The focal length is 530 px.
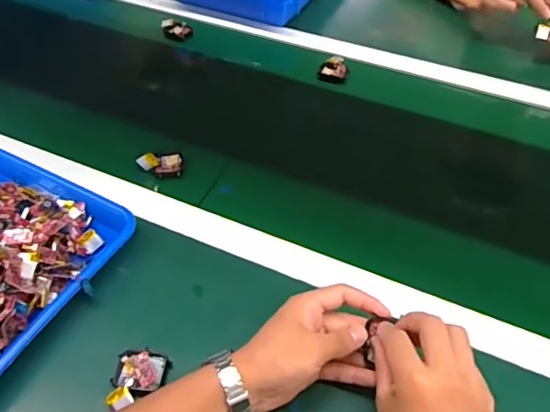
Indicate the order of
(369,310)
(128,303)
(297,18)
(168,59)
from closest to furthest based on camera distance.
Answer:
1. (369,310)
2. (128,303)
3. (297,18)
4. (168,59)

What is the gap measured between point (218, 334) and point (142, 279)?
98 mm

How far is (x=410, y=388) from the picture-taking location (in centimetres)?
37.5

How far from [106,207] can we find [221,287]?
161mm

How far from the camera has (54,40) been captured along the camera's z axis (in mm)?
1495

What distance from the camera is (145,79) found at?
130.5 cm

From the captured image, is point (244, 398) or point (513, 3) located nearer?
point (244, 398)

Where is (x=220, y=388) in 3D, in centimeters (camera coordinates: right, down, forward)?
(-4.2, 13.8, 40.7)

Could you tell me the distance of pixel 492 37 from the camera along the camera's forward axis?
0.936 metres

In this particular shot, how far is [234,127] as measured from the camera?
1240 millimetres

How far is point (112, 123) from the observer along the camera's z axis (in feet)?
3.352

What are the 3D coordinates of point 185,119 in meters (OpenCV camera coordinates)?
(-0.245, -0.237, 1.429)

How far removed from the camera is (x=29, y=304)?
1.617 feet

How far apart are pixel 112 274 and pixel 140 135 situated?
0.600 meters

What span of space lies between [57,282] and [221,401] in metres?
0.216

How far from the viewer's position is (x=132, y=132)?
1.058 m

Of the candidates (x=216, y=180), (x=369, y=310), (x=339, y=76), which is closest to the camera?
(x=369, y=310)

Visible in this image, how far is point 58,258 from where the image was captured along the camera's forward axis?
20.98 inches

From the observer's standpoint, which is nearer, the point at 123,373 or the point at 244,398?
the point at 244,398

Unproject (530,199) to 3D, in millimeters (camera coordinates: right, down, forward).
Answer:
(486, -14, 1022)

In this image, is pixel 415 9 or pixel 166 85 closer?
pixel 415 9

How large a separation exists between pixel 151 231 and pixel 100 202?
0.075 m
